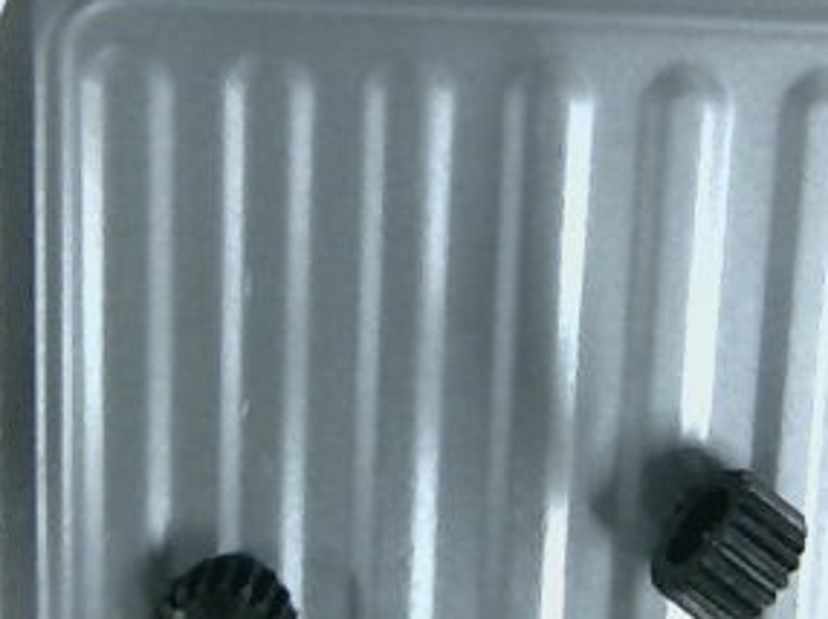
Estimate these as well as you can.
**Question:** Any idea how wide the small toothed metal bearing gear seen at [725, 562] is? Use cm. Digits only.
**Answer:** 1.9

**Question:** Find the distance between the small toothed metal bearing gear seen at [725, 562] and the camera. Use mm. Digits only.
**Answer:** 189

